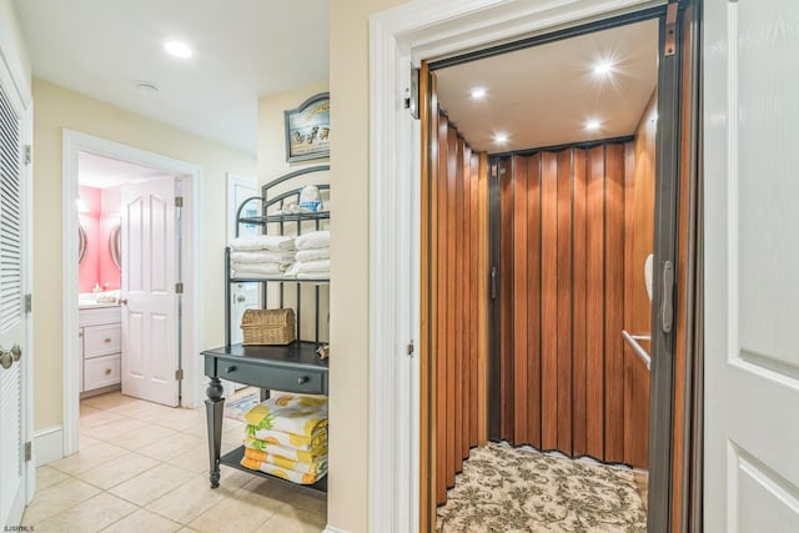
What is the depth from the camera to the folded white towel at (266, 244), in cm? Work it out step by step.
Opposite edges: (230, 243), (294, 243)
Physical size across the line of sight ≈ 37.9 cm
Size in pixels = 294 - 230 = 64 px
Focal length ≈ 370 px
Distance = focal length · physical size / size in pixels = 370 · 37.9 / 64 = 219.1 cm
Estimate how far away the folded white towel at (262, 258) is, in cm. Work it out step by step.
Opposite edges: (230, 257), (294, 258)
Physical size across the line of sight ≈ 37.7 cm
Size in pixels = √((294 - 230)² + (258 - 257)²) = 64 px
Distance = focal length · physical size / size in pixels = 370 · 37.7 / 64 = 218.0 cm
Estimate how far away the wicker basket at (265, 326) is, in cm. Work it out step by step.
Opposite edges: (240, 326), (296, 326)
Physical size across the line of sight ≈ 33.2 cm
Size in pixels = 296 - 240 = 56 px
Distance = focal length · physical size / size in pixels = 370 · 33.2 / 56 = 219.4 cm
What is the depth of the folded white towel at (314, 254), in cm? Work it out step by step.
Opposite edges: (294, 256), (329, 253)
Physical size across the line of sight ≈ 19.3 cm
Size in pixels = √((329 - 294)² + (256 - 253)²) = 35 px
Distance = focal length · physical size / size in pixels = 370 · 19.3 / 35 = 204.0 cm
